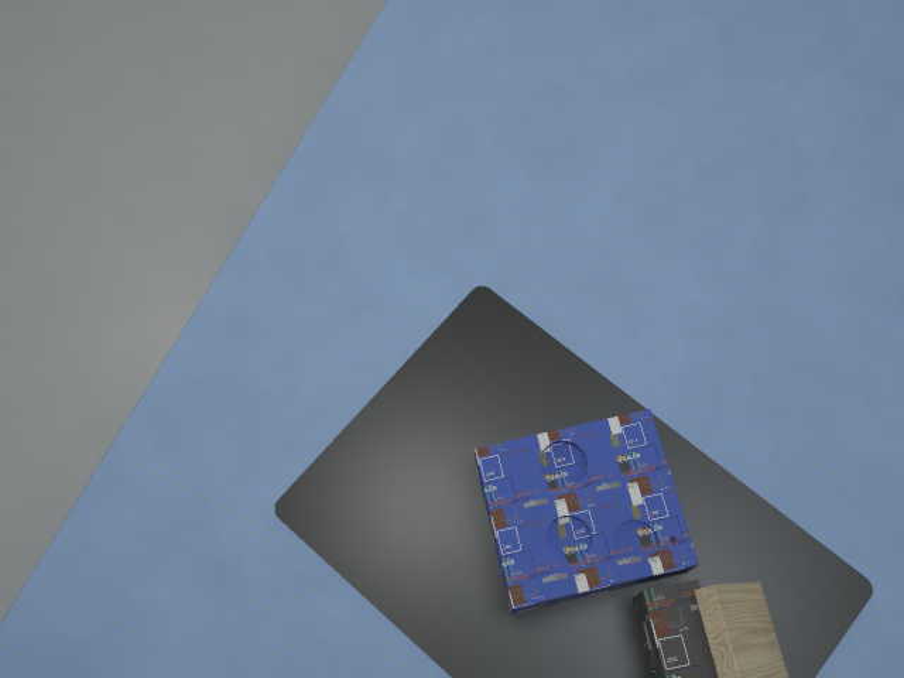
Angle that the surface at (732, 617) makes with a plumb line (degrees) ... 40 deg
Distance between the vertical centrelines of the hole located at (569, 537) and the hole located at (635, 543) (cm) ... 5.1 centimeters
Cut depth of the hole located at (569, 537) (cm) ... 0.8 centimeters
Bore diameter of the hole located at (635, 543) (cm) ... 3.5 centimeters
